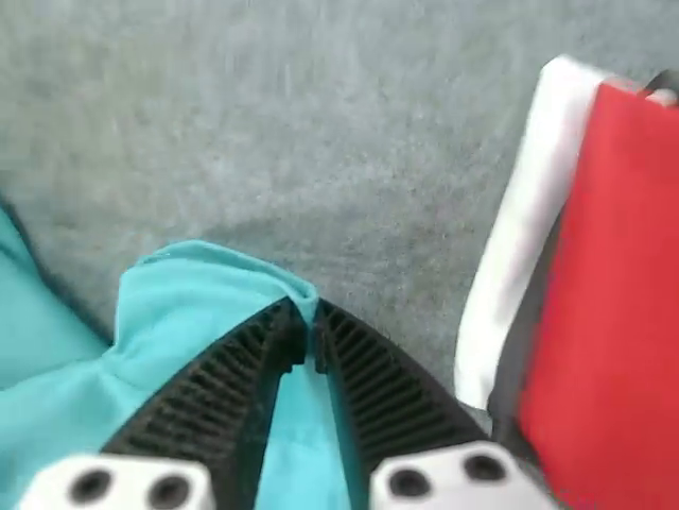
Is point x=308, y=243 out past 0.12 m from the camera?
Yep.

Distance from camera: which is greater, point x=657, y=154 or point x=556, y=83?
Measured from the camera, the farther of point x=657, y=154 and point x=556, y=83 is point x=556, y=83.

Depth-wise, point x=546, y=338 or point x=545, y=37: which comes first?
In the depth comparison of point x=546, y=338 and point x=545, y=37, the closer one is point x=546, y=338.

